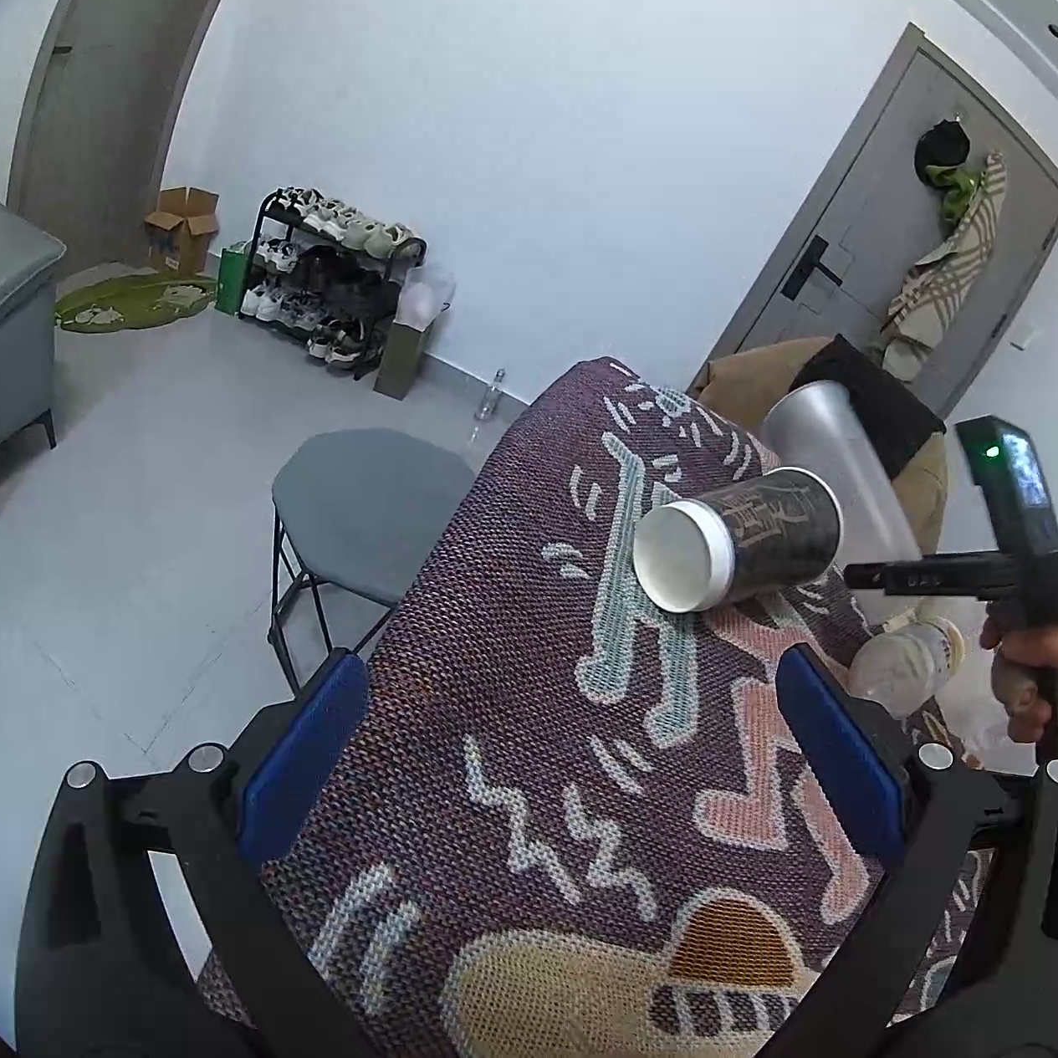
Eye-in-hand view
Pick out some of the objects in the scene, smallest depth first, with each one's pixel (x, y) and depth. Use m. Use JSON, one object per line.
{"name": "clear plastic bottle", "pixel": [899, 670], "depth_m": 0.280}
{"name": "black paper cup", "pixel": [781, 528], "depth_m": 0.286}
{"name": "gray stool", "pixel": [360, 513], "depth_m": 0.712}
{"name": "shoe", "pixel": [316, 218], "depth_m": 1.366}
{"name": "shoe", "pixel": [355, 233], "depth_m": 1.385}
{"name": "shoe", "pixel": [380, 243], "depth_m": 1.394}
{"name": "shoe", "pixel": [285, 257], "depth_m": 1.463}
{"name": "cardboard box", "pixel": [180, 231], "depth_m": 1.474}
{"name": "black shoe rack", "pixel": [360, 289], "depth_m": 1.503}
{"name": "shoe", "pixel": [270, 309], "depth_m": 1.559}
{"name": "shoe", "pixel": [313, 315], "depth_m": 1.581}

